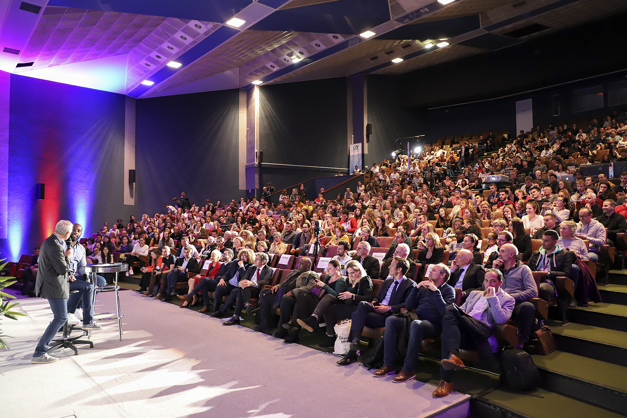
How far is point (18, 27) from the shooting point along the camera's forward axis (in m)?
9.09

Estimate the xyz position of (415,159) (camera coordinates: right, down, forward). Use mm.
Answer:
(3808, -1835, 15531)

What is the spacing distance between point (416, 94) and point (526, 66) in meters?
4.26

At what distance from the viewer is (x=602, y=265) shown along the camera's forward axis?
448 centimetres

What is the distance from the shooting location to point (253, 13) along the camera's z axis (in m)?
9.36

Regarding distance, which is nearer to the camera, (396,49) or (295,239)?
(295,239)

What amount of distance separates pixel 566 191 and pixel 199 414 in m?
5.84

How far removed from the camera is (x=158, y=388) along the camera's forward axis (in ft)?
10.7

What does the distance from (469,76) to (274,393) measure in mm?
16114

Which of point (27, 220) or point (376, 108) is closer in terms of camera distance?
point (27, 220)

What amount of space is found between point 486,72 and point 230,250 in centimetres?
1362

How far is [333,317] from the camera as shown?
430cm

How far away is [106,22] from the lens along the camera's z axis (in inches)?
390

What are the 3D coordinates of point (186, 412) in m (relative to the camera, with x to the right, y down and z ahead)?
(-0.86, 1.38, 2.83)

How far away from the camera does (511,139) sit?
1583 centimetres

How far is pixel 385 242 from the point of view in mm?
6258

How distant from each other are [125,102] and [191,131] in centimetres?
244

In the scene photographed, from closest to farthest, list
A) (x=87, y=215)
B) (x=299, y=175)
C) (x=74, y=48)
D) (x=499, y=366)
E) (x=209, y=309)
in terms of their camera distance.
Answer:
(x=499, y=366) < (x=209, y=309) < (x=74, y=48) < (x=87, y=215) < (x=299, y=175)

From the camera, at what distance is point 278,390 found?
319cm

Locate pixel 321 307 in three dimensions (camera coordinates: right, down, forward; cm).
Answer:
(8, 102, 432)

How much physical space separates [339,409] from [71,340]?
3031 millimetres

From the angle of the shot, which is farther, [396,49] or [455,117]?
[455,117]

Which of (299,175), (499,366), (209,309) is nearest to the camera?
(499,366)
